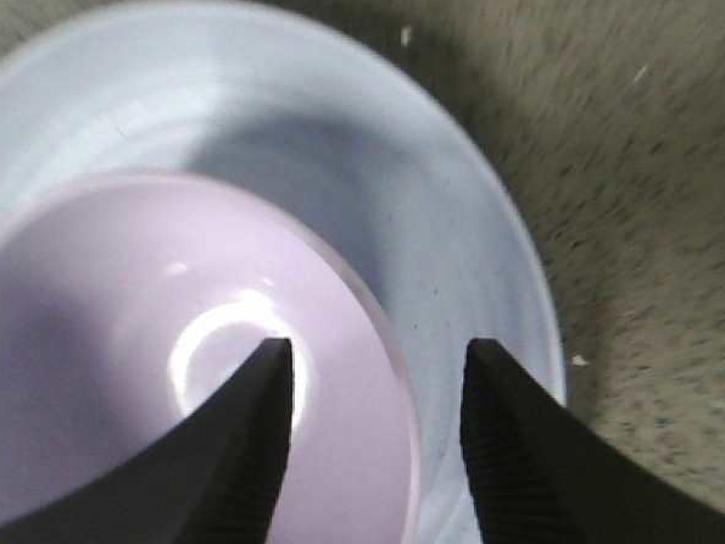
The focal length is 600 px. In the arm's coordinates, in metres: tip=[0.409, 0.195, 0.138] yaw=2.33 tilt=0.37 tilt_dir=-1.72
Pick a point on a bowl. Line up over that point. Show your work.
Bowl: pixel (139, 284)
Spot straight below the gripper: (401, 355)
Error right in the image ≈ -0.086 m
Error up in the image ≈ 0.006 m
Image right, in the arm's axes = (cos(yaw), sin(yaw)) = (cos(2.33), sin(2.33)) = (-0.688, 0.725)
Image up, in the arm's axes = (-sin(yaw), cos(yaw)) = (-0.725, -0.688)
Move = error right × image right + error up × image up = -0.086 × (-0.688, 0.725) + 0.006 × (-0.725, -0.688) = (0.055, -0.066) m
Goal = tip + move = (0.409, 0.195) + (0.055, -0.066) = (0.464, 0.129) m
Length of the move = √(0.055² + (-0.066)²) = 0.086 m
Lined up before moving (within 0.02 m)? 0.086 ≥ 0.02, so no
